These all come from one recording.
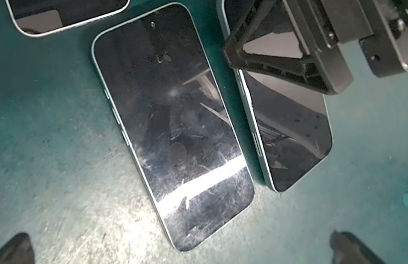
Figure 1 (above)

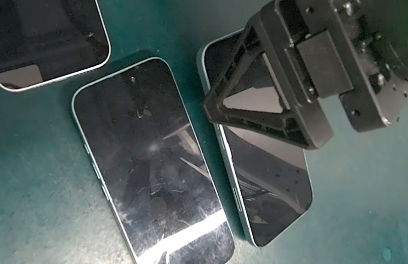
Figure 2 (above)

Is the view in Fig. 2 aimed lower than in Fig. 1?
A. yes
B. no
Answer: B.
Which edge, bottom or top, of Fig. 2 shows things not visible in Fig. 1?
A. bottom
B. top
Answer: B.
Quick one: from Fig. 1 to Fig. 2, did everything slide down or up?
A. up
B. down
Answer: B.
